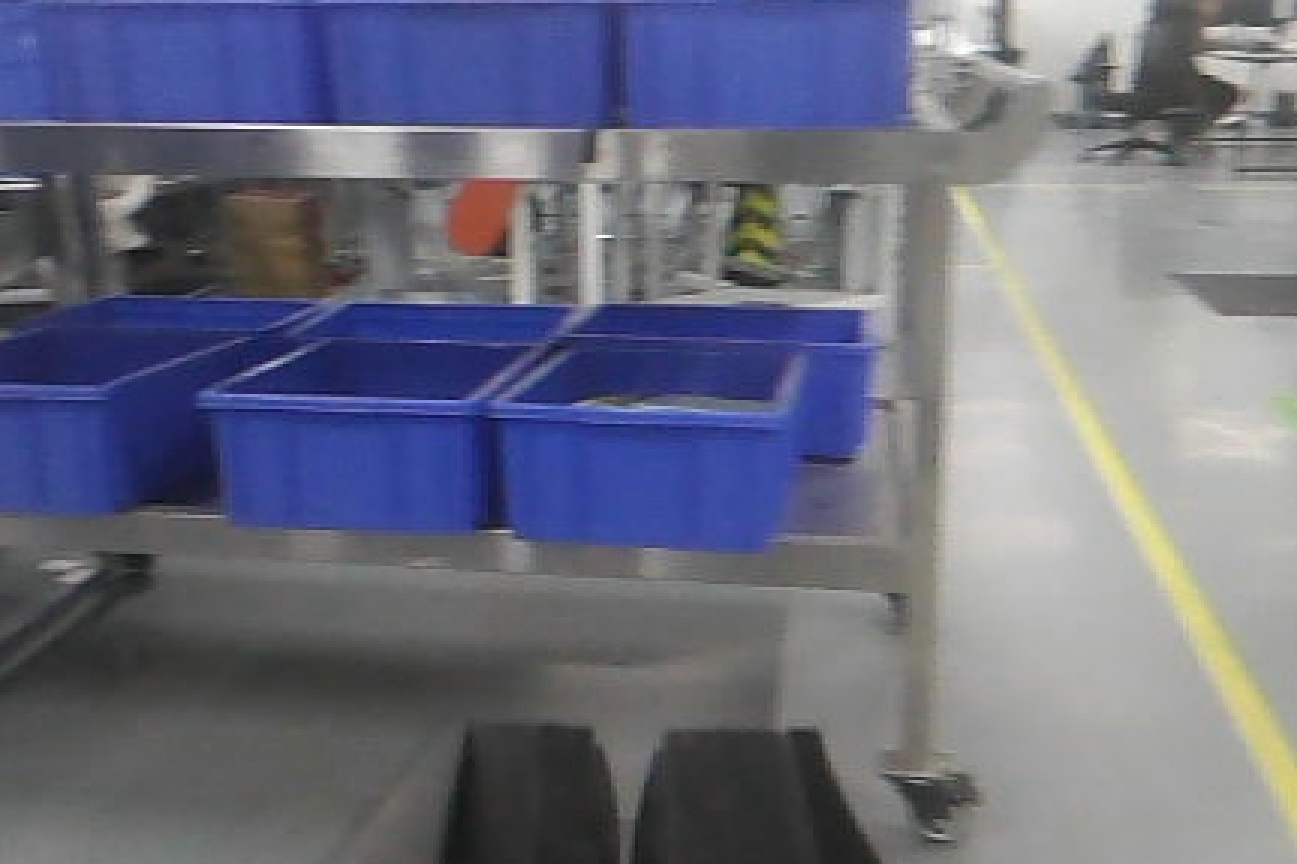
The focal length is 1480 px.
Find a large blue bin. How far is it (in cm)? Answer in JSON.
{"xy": [717, 55], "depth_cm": 170.6}
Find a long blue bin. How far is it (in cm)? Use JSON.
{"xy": [630, 441], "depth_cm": 171.5}
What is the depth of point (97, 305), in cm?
246.5
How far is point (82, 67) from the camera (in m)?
1.810
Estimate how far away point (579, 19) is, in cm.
169.1
